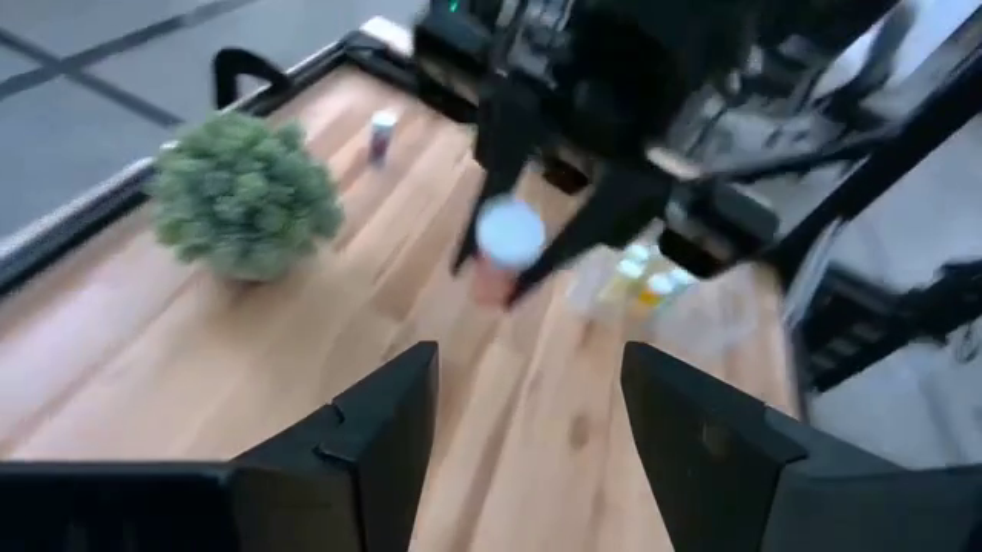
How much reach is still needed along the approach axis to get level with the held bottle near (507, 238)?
8.8 centimeters

